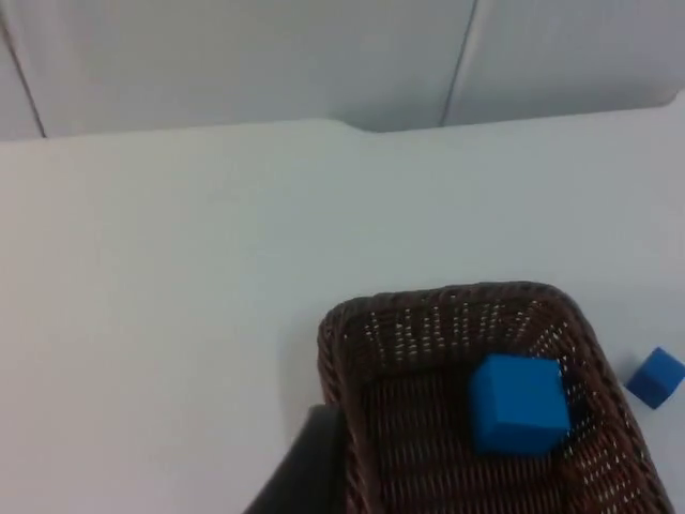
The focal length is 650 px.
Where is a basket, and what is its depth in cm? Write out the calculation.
Pixel: (343, 344)
Edge pixels: (325, 397), (624, 397)
Apparent size = 624 - 325 = 299 px
Real size: about 20.1 cm
Distance = focal length * real size / apparent size = 650 * 20.1 / 299 = 43.7 cm
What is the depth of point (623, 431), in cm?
43.3
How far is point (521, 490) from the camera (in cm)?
46.6
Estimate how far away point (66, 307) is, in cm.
52.6
